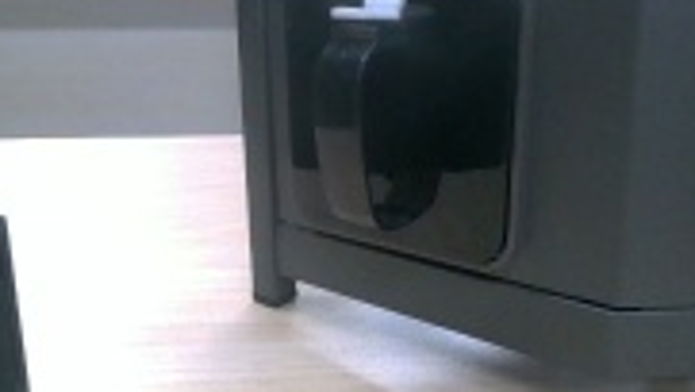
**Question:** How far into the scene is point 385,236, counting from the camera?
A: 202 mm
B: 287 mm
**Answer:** B: 287 mm

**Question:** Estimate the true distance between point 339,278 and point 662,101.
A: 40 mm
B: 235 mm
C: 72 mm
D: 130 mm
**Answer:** D: 130 mm

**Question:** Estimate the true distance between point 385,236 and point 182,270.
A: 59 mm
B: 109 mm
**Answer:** B: 109 mm

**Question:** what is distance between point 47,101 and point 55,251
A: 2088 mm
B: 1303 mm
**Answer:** B: 1303 mm

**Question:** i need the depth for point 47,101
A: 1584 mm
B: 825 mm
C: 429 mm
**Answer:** A: 1584 mm

